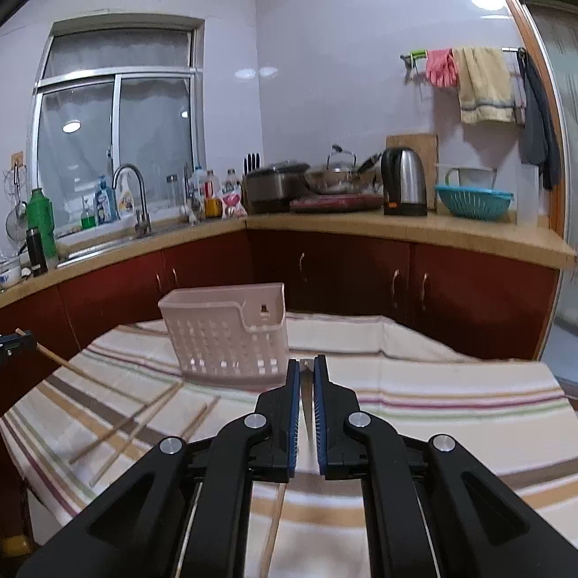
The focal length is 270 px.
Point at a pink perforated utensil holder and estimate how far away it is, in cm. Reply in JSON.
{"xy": [228, 334], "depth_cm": 36.7}
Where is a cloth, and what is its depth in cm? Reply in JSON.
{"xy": [490, 101], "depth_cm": 61.8}
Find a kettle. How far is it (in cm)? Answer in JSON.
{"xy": [401, 165], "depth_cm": 72.0}
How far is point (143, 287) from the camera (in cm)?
84.4
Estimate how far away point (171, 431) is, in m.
0.32
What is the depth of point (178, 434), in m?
0.31
